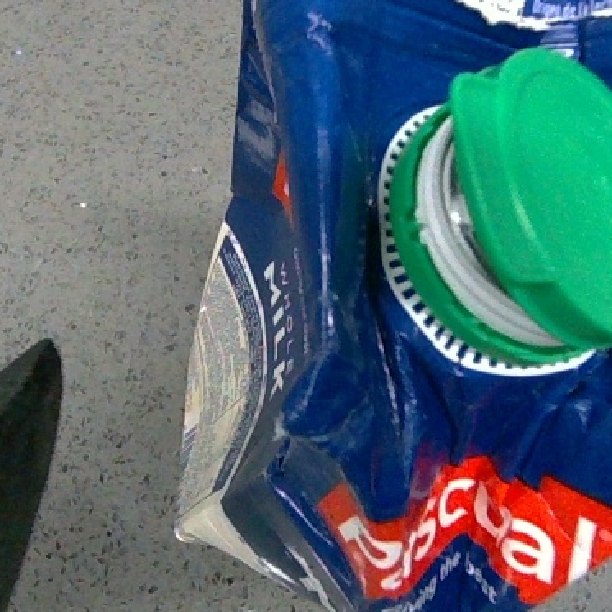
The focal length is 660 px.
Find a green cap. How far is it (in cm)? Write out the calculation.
Position in the image: (563, 214)
Edge pixels: (472, 72), (590, 350)
Size in pixels = sqrt((590 - 472)^2 + (350 - 72)^2) = 302 px
Real size: about 2.7 cm
Distance from the camera = focal length * real size / size in pixels = 660 * 2.7 / 302 = 5.9 cm
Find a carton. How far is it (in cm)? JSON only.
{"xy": [465, 338], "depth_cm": 6.6}
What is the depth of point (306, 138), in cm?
6.8
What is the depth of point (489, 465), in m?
0.081
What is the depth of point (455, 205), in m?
0.063
